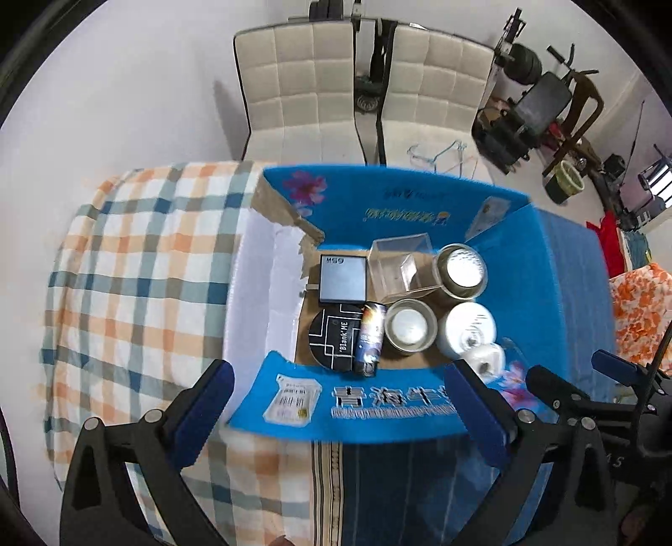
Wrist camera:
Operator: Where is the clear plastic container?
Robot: The clear plastic container is inside the blue cardboard box, next to some round containers.
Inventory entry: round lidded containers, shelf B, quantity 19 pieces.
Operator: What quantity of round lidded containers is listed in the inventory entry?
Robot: The entry lists 19 pieces.
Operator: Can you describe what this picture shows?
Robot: An open blue cardboard box holding several small containers sits on a table covered with plaid and blue cloth, with two white chairs and some exercise equipment behind it.
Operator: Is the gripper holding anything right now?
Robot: No, nothing
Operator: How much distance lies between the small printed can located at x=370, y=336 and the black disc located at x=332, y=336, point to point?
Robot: The distance of the small printed can located at x=370, y=336 from the black disc located at x=332, y=336 is about 1.6in.
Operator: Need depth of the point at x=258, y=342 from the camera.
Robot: The z-distance from the camera to the point at x=258, y=342 is 9.8in.
